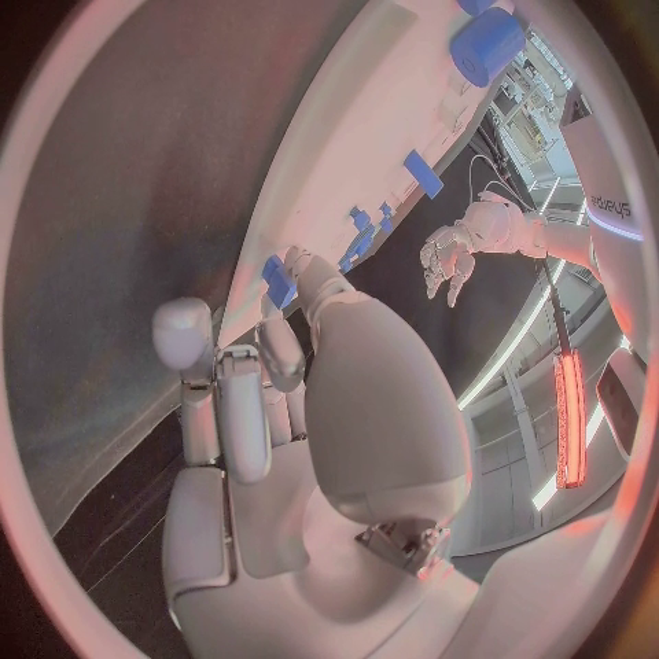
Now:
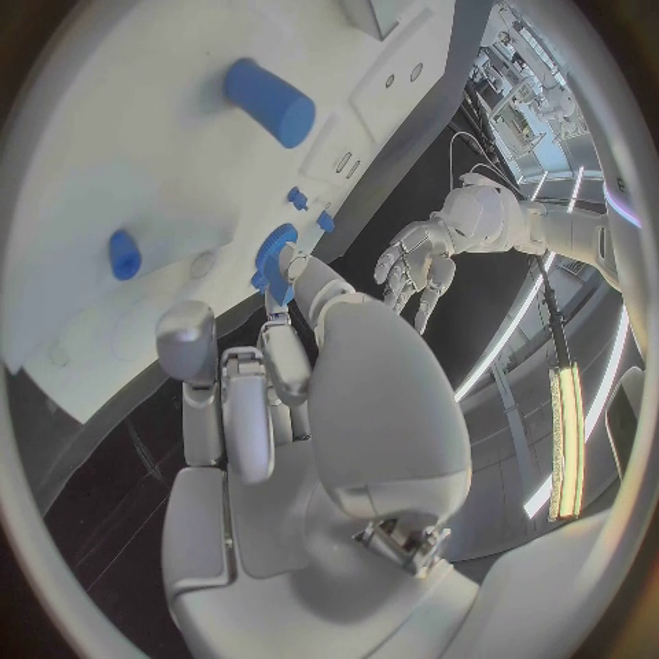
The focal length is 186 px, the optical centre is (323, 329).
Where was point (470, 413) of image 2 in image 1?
[481, 416]
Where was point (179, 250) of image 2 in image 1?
[352, 226]
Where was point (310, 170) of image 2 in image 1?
[397, 192]
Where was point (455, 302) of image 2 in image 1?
[470, 302]
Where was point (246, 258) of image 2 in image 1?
[347, 243]
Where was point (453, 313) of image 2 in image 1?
[469, 312]
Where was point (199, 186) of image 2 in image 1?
[376, 196]
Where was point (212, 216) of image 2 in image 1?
[367, 212]
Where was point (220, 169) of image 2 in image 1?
[383, 190]
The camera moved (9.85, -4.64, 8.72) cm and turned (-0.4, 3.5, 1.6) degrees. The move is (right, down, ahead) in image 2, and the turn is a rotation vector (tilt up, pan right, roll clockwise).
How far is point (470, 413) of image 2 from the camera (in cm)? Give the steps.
Match in image 1: (481, 416)
Lens distortion: too large to triangulate
Estimated depth ≈ 234.1 cm
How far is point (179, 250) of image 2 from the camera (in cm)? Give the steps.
Match in image 1: (352, 226)
Lens distortion: too large to triangulate
Estimated depth ≈ 8.4 cm
